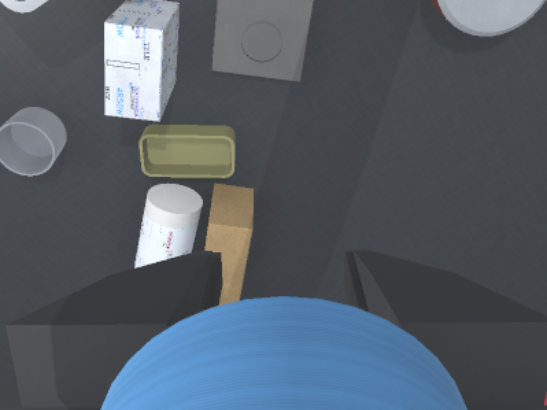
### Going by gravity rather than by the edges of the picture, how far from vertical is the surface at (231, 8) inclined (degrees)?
90°.

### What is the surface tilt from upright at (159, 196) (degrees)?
0°.

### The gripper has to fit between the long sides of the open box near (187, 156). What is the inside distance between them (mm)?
34 millimetres.

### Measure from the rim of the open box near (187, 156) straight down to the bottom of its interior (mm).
18 millimetres.

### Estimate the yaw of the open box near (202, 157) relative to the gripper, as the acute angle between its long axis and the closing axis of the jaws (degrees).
2°.

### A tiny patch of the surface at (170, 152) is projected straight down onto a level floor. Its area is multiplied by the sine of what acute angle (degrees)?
90°.

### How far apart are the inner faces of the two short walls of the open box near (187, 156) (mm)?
72 millimetres.

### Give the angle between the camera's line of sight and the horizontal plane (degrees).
58°.

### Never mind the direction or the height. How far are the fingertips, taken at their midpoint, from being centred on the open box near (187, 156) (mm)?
136 millimetres.

